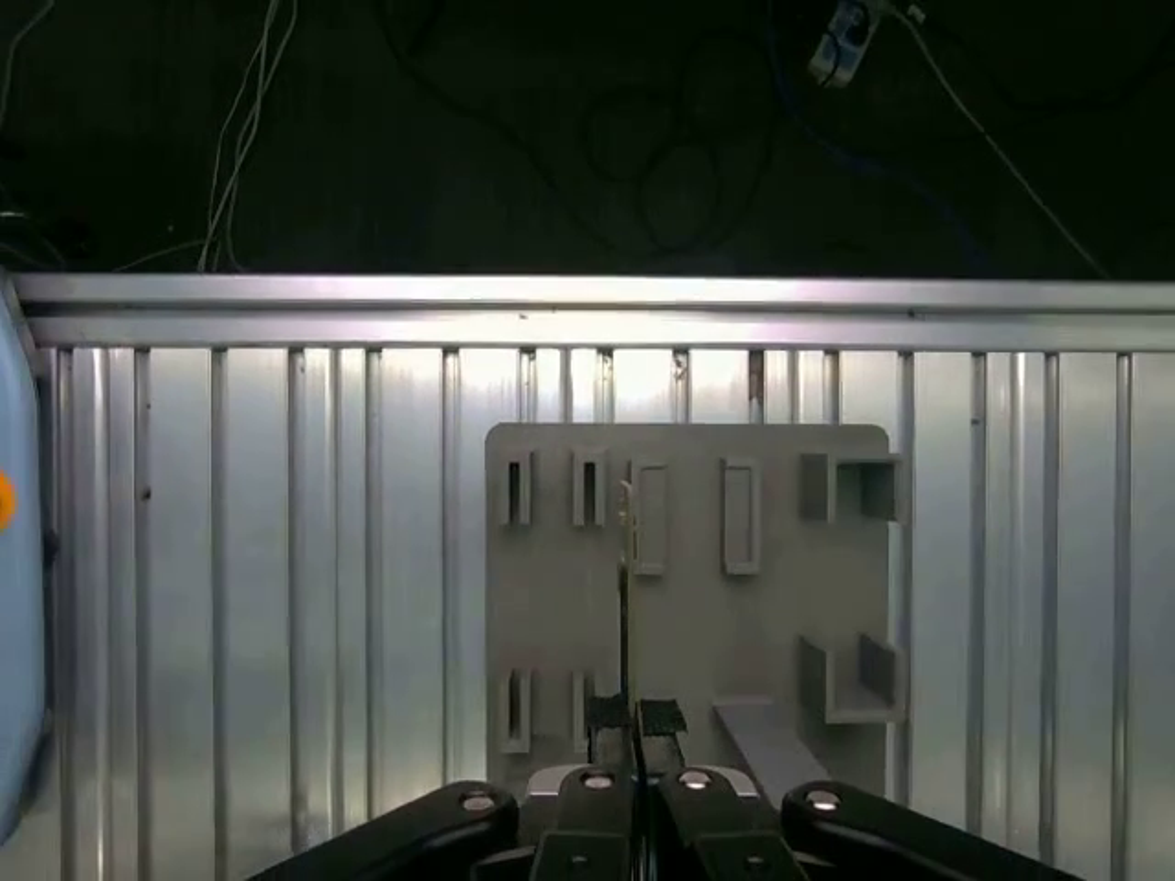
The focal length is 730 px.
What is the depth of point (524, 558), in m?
0.37
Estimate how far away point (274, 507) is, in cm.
37.4
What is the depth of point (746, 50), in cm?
121.1
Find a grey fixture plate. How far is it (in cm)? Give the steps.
Location: (760, 586)
Edges: (487, 607), (885, 607)
Span in pixels = 885 - 487 = 398 px
Actual span ≈ 20.5 cm
Distance from the camera = focal length × actual span / span in pixels = 730 × 20.5 / 398 = 37.6 cm
